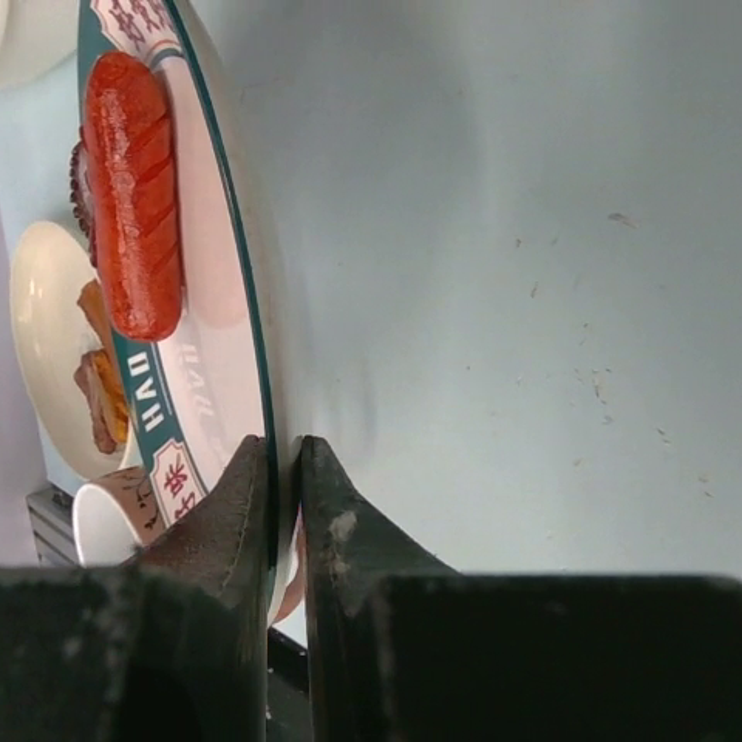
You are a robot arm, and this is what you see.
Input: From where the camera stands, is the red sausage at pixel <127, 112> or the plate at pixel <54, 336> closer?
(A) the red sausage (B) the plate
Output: (A) the red sausage
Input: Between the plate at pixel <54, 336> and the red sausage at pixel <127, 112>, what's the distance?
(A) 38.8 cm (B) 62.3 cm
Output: (A) 38.8 cm
